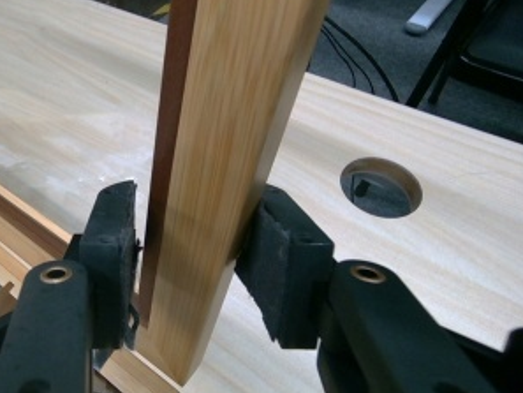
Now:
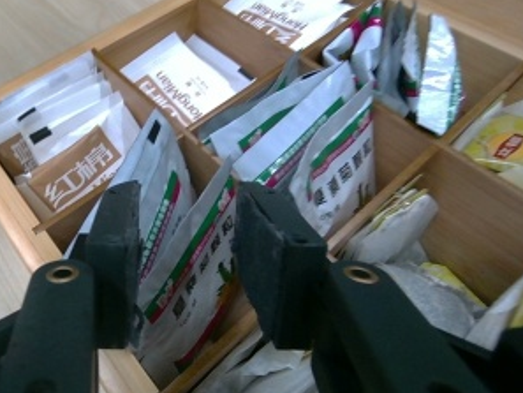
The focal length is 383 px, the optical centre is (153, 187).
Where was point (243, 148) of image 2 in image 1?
out of view
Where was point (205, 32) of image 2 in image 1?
out of view
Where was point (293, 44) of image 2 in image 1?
out of view
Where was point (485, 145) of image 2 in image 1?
hidden
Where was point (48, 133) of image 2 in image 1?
out of view
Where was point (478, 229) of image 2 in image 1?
out of view
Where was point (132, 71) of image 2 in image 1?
out of view
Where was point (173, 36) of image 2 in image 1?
out of view
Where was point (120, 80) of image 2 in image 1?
out of view
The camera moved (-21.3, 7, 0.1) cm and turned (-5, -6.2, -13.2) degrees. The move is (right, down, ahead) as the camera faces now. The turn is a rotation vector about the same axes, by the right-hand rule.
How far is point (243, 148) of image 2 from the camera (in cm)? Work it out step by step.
In image 1: out of view, so can't triangulate
Estimated depth ≈ 15.2 cm
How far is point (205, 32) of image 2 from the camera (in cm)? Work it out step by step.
In image 1: out of view, so can't triangulate
Estimated depth ≈ 22.1 cm
